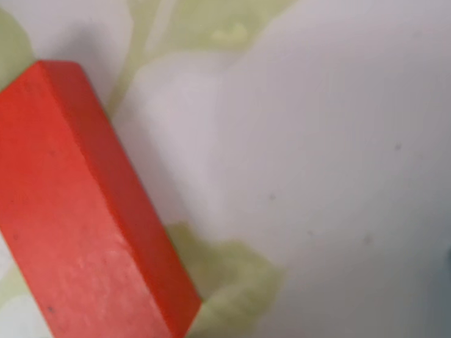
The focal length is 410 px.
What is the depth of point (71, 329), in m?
0.09
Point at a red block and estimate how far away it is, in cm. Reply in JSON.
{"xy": [93, 252], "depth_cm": 8.4}
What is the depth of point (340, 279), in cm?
8.3
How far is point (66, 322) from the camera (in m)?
0.09
